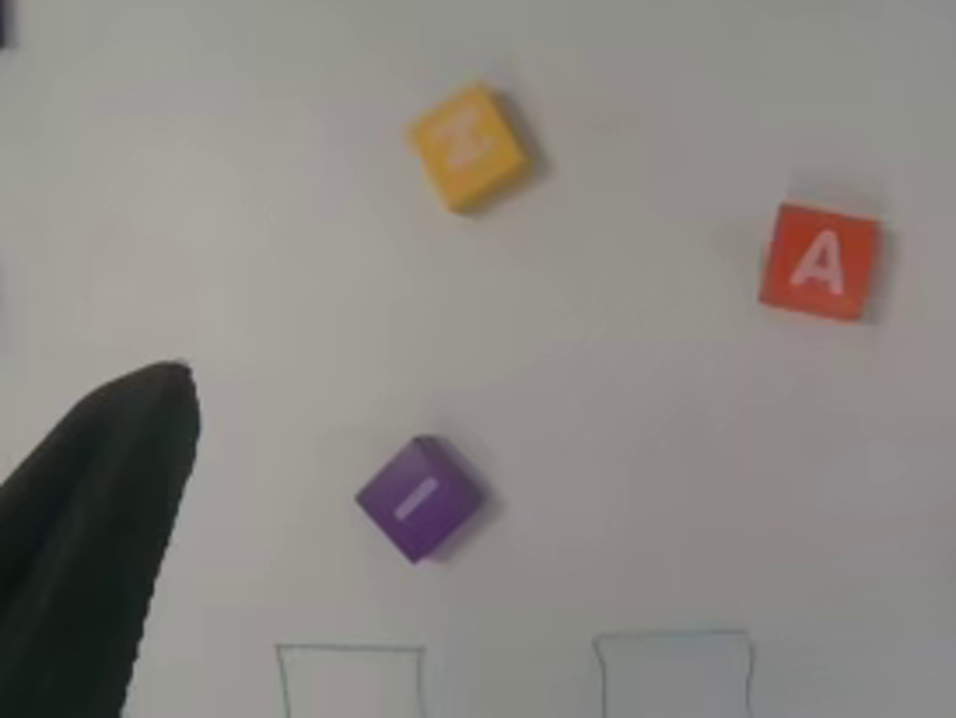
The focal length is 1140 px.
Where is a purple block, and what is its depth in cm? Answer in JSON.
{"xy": [418, 499], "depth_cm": 36.4}
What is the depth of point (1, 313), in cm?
40.8
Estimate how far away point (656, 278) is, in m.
0.362
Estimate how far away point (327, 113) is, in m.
0.380
